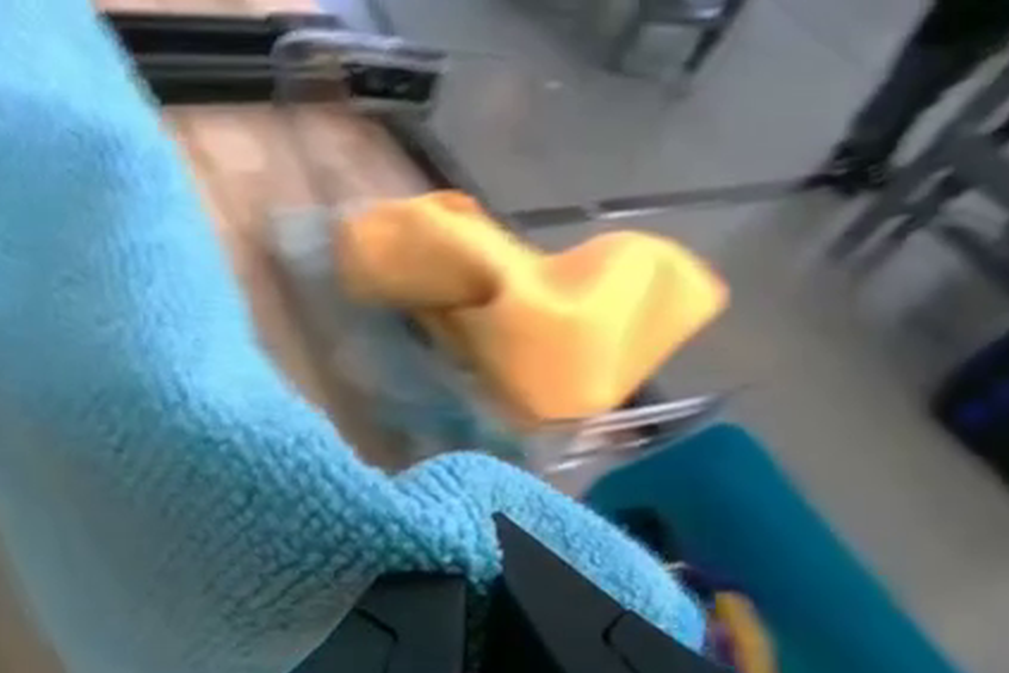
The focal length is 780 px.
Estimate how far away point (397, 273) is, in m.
0.333
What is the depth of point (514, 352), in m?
0.311
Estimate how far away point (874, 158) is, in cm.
298.0
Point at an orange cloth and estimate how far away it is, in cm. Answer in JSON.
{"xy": [566, 320], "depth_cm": 31.3}
